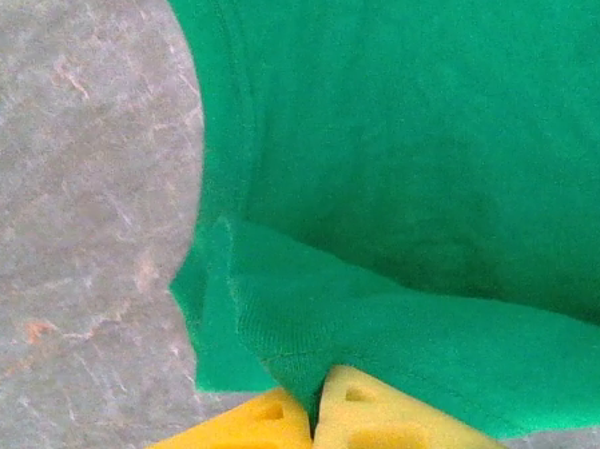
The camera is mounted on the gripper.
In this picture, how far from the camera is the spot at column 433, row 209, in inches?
10 in.
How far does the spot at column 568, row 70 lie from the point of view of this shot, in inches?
9 in from the camera.
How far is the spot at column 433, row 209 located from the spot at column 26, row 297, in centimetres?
About 22 cm, straight-line.
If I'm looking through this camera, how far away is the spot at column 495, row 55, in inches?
The camera is 9 in from the spot at column 495, row 55.
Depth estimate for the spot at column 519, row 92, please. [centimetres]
The depth is 22 cm.
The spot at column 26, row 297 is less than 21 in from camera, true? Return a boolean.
True
